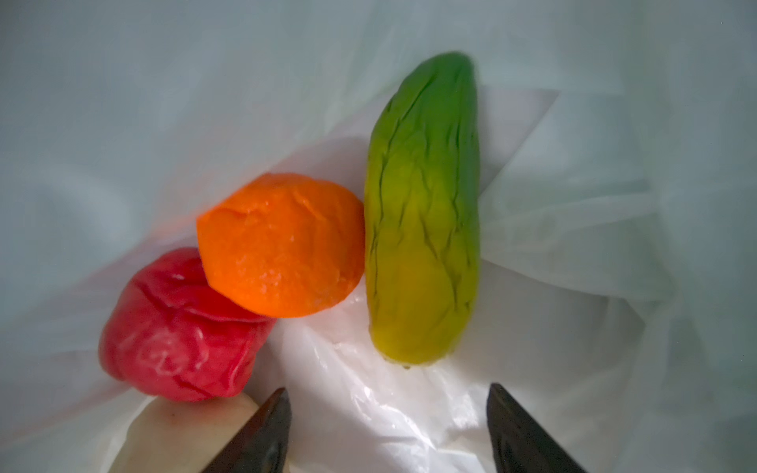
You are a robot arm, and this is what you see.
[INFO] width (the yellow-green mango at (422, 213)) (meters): 0.044
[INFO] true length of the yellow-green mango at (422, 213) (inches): 4.4
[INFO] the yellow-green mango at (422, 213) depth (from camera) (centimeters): 9.6
